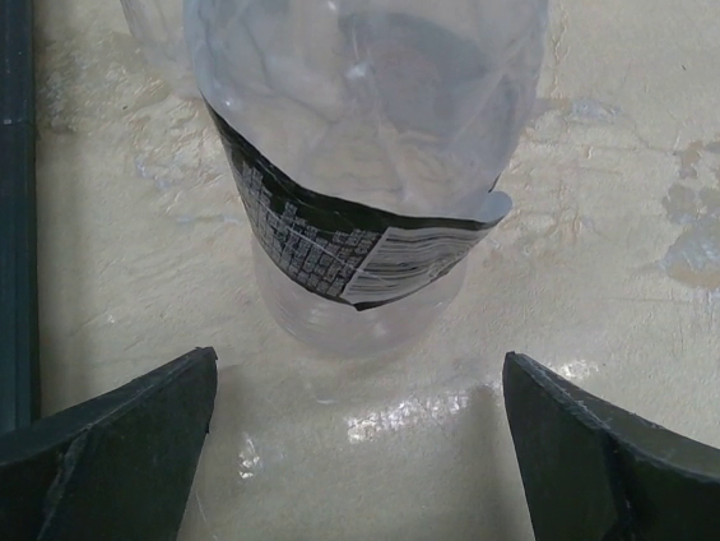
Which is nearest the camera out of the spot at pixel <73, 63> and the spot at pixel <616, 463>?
The spot at pixel <616, 463>
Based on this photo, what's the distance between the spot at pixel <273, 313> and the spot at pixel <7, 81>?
Roughly 4.9 inches
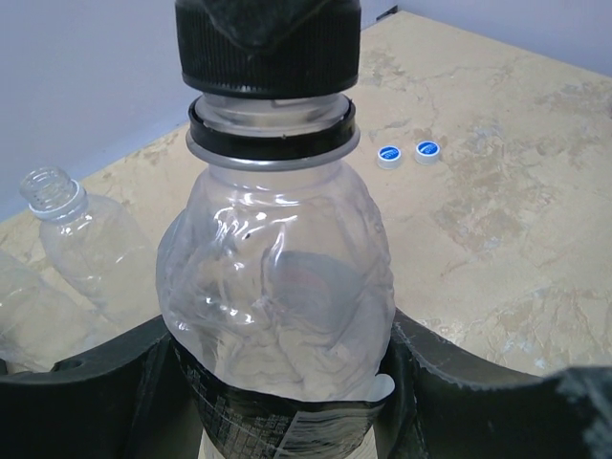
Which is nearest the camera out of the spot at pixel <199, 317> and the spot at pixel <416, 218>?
The spot at pixel <199, 317>
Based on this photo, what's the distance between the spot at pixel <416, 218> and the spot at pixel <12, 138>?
Roughly 21.6 inches
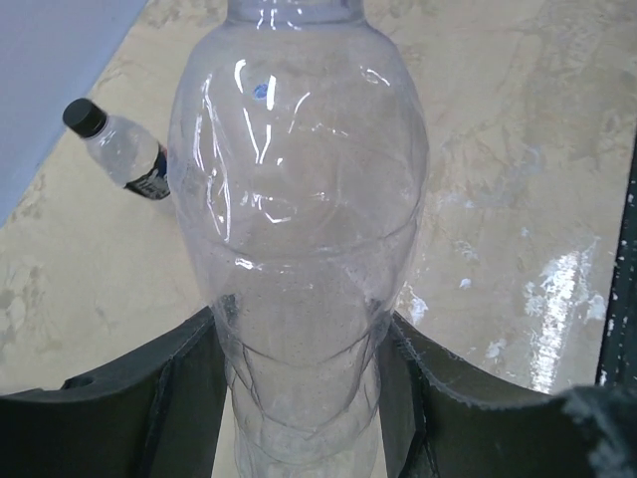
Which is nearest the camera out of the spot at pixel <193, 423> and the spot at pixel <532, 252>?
The spot at pixel <193, 423>
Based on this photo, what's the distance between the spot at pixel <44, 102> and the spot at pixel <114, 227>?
Roughly 10.4 inches
